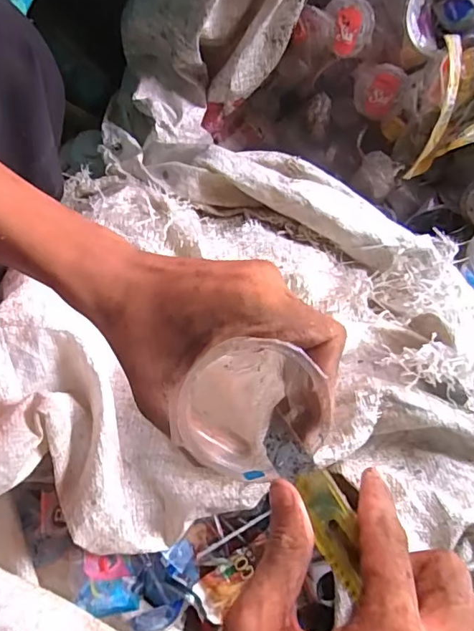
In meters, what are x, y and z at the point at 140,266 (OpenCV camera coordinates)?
(-0.050, -0.025, 0.249)

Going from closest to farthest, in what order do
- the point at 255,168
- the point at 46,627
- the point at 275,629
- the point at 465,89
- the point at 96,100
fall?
the point at 275,629 → the point at 46,627 → the point at 255,168 → the point at 465,89 → the point at 96,100

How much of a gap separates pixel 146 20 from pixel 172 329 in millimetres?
562

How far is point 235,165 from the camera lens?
20.38 inches

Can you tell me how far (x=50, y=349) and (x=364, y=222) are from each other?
353mm

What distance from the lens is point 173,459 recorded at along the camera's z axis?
434 mm

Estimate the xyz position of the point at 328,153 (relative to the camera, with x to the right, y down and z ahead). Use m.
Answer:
(0.139, -0.249, 0.749)

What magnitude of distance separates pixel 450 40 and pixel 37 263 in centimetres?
60.1

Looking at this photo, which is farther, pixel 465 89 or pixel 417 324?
pixel 465 89

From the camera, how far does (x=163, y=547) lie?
41.4 centimetres

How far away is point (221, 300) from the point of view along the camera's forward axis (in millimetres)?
220

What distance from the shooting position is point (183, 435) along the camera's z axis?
0.753 ft

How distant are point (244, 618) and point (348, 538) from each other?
58mm

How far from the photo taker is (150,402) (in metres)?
0.235

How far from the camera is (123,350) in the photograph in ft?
0.790

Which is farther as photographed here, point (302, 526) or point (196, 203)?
point (196, 203)

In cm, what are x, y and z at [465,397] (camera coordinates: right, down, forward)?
(21.2, 7.5, 48.2)

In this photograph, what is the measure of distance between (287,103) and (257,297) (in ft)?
2.192

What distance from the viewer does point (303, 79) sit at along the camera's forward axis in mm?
757

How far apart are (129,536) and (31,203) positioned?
0.875 ft

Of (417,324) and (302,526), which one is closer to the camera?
(302,526)

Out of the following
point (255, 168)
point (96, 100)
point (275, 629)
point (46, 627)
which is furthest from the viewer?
point (96, 100)

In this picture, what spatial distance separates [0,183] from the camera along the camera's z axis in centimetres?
25.8
